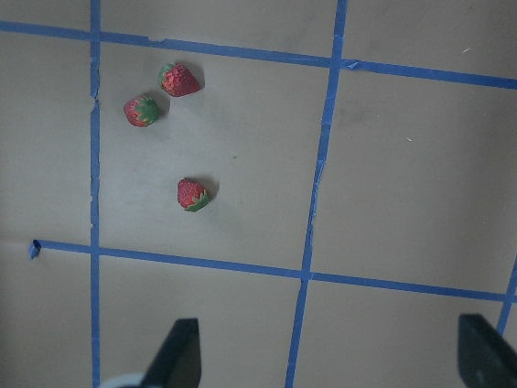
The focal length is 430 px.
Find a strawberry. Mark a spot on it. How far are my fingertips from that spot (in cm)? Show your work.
Where the fingertips would meet: at (326, 326), depth: about 16.0 cm
Strawberry: at (177, 80), depth: about 40.9 cm
Forward = object depth - fingertip depth = 40.9 - 16.0 = 24.9 cm
Right of the fingertips: about -12.4 cm
Down from the fingertips: about -14.7 cm
Distance = sqrt(forward^2 + right^2 + down^2) = sqrt(24.9^2 + (-12.4)^2 + (-14.7)^2) = 31.5 cm
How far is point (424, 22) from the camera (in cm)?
41.5
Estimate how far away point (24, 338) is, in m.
0.521
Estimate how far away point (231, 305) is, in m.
0.500
